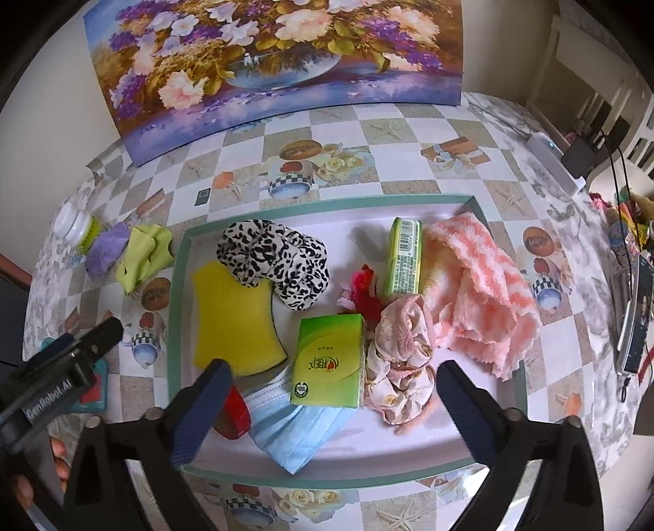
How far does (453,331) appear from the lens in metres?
0.169

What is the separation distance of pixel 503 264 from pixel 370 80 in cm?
32.0

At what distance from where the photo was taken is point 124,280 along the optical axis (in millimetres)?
216

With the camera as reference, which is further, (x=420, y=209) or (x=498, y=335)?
(x=420, y=209)

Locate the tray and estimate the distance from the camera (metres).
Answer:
(180,294), 0.208 metres

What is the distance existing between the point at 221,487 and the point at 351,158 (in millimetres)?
377

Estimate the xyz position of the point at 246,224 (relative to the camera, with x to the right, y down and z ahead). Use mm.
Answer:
(-65, -48, 181)

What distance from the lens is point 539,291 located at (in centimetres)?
19.7

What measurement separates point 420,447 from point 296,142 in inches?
14.23

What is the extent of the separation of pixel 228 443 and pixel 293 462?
0.067 metres

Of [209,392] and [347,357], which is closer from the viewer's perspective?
[209,392]

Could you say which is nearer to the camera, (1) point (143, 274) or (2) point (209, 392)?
(2) point (209, 392)

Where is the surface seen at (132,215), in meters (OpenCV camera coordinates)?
(-0.305, -0.111, 0.284)

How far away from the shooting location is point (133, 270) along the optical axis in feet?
0.713

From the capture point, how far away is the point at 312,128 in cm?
29.2

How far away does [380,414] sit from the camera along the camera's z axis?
0.178 meters

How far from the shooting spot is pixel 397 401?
0.160 meters

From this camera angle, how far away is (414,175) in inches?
9.92
